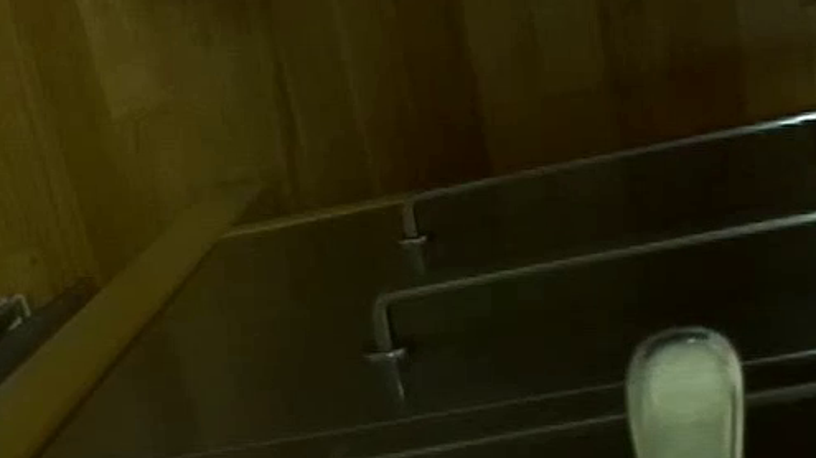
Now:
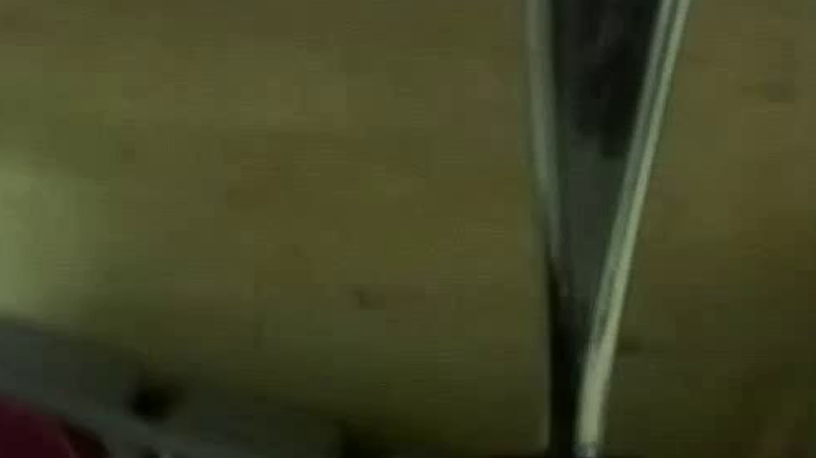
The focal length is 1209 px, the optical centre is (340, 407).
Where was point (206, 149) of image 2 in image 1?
out of view
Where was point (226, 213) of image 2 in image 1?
out of view
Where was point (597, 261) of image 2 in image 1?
moved
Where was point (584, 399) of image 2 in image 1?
moved
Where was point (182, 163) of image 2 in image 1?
out of view
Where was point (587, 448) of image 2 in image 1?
on the gripper
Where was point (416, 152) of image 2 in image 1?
out of view
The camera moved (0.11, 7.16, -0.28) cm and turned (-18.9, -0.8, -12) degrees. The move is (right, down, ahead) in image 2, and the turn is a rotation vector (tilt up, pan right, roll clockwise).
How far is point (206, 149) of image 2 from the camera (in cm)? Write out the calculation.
Same point in image 1: out of view, so can't triangulate
Estimated depth ~ 30.8 cm
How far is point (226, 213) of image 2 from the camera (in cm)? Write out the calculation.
Same point in image 1: out of view, so can't triangulate
Estimated depth ~ 31.9 cm
